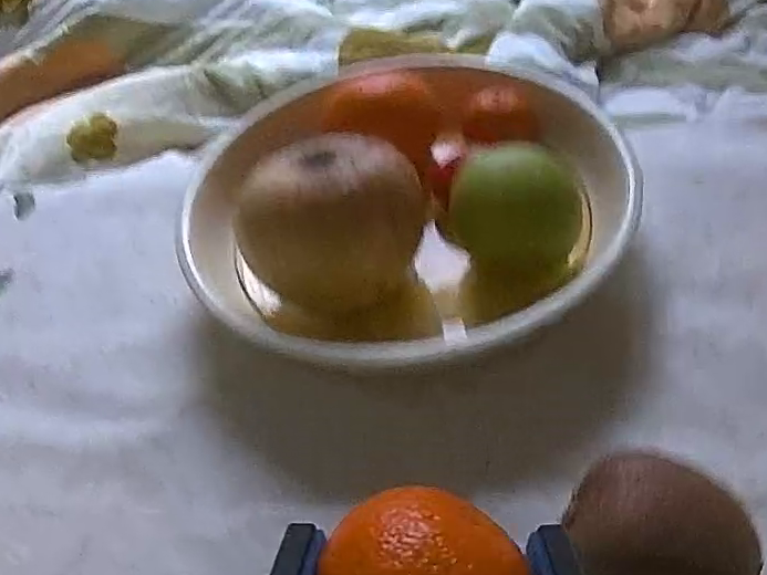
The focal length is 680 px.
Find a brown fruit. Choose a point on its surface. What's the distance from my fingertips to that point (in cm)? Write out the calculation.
Where the fingertips would meet: at (427, 563), depth: about 12.9 cm
Brown fruit: at (331, 217), depth: about 22.7 cm
Forward = object depth - fingertip depth = 22.7 - 12.9 = 9.8 cm
Right of the fingertips: about -3.2 cm
Down from the fingertips: about -9.1 cm
Distance = sqrt(forward^2 + right^2 + down^2) = sqrt(9.8^2 + (-3.2)^2 + (-9.1)^2) = 13.8 cm
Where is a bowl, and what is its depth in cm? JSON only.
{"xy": [454, 312], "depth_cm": 27.0}
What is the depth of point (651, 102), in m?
0.676
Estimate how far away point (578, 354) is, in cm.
25.9
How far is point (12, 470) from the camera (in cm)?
25.6
